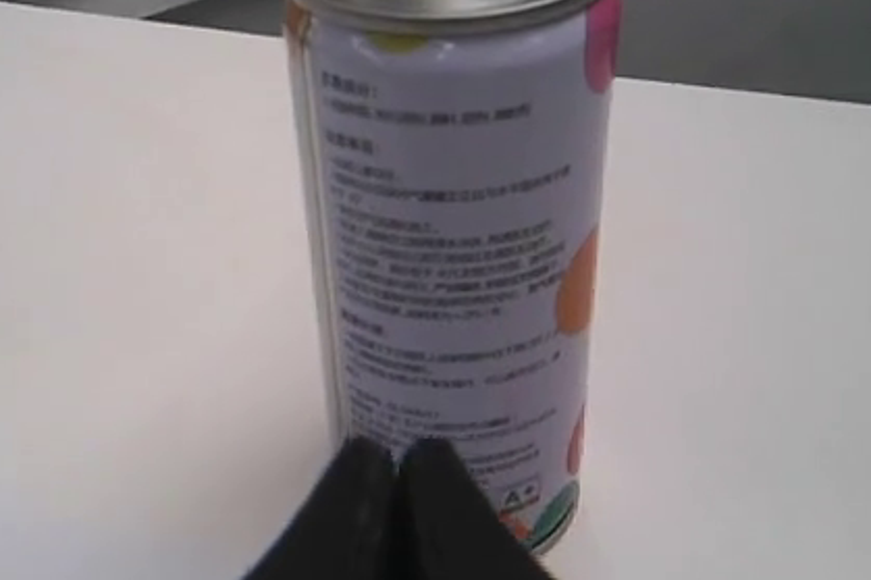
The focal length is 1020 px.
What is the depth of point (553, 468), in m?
0.223
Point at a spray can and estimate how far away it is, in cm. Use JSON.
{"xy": [454, 11], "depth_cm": 16.1}
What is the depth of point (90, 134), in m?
0.427
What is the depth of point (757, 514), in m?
0.243
